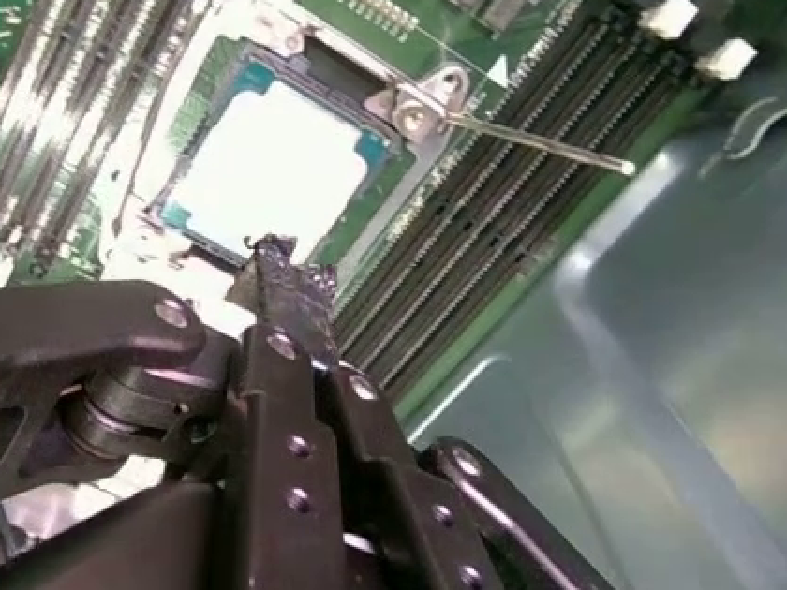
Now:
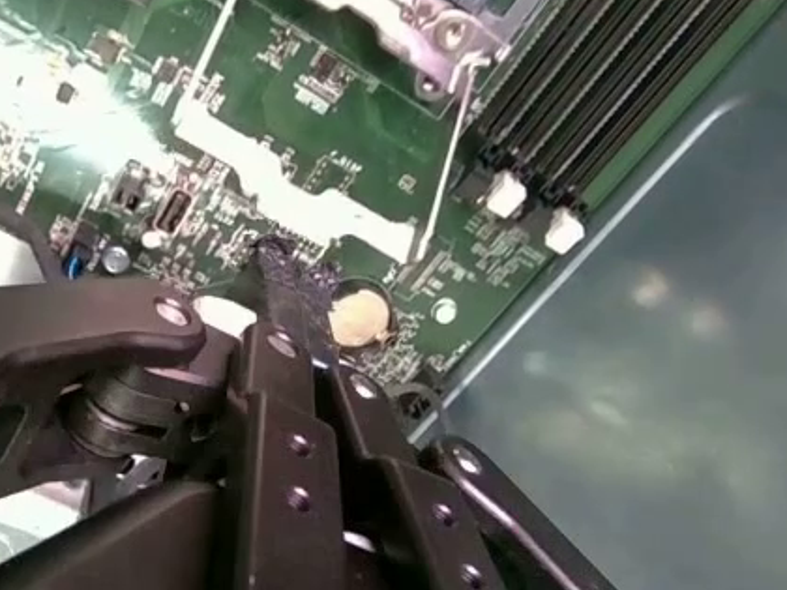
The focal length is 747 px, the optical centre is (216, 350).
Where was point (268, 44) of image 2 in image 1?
hidden
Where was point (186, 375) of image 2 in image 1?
moved
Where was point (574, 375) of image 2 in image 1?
hidden
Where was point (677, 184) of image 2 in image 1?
[457, 414]
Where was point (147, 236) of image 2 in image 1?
hidden
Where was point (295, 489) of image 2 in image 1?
on the gripper
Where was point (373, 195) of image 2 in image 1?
hidden
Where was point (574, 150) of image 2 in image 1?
[382, 381]
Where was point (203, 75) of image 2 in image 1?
hidden
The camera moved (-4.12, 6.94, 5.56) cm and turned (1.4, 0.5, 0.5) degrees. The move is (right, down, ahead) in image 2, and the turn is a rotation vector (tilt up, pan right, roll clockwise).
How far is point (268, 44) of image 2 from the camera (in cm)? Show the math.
Same point in image 1: hidden, so can't triangulate
Depth by eye ≈ 18.7 cm
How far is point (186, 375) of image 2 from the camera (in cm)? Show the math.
Same point in image 1: it moved, so can't triangulate
Depth by eye ≈ 11.1 cm
